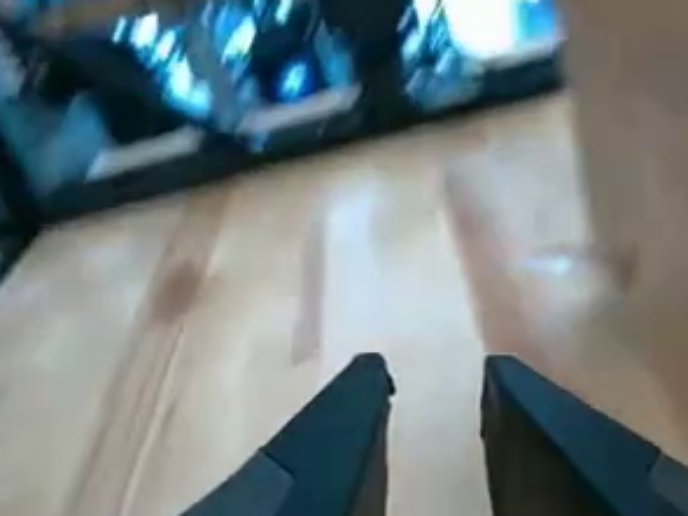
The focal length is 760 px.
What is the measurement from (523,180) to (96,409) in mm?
316

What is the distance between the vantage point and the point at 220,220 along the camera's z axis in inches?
24.25

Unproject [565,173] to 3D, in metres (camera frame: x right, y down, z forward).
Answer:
(0.155, -0.059, 0.520)

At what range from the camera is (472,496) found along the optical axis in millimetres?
294

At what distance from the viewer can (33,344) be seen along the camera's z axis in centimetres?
51.2

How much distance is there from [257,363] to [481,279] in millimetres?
136

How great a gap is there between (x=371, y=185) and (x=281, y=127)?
0.143m

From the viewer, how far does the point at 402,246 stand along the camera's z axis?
49.5cm

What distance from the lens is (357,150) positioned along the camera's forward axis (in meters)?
0.673

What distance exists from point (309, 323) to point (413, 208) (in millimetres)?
142

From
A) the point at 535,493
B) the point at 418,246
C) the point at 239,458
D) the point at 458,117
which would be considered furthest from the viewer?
the point at 458,117

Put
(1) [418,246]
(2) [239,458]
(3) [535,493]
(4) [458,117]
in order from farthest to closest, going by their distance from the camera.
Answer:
1. (4) [458,117]
2. (1) [418,246]
3. (2) [239,458]
4. (3) [535,493]

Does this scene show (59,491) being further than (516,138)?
No

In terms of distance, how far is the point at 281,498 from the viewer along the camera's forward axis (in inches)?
2.55

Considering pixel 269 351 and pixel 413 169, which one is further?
pixel 413 169

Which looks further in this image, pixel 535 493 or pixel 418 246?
pixel 418 246

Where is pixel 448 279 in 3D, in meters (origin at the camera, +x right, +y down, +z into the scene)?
(0.063, 0.013, 0.445)

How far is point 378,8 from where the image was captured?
0.653m

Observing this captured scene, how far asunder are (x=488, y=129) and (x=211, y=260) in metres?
0.257

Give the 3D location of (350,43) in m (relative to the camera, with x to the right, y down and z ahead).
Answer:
(0.007, -0.190, 0.671)

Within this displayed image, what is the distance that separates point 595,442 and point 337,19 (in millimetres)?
630

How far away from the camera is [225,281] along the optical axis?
52.0 centimetres

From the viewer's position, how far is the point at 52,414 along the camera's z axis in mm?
431
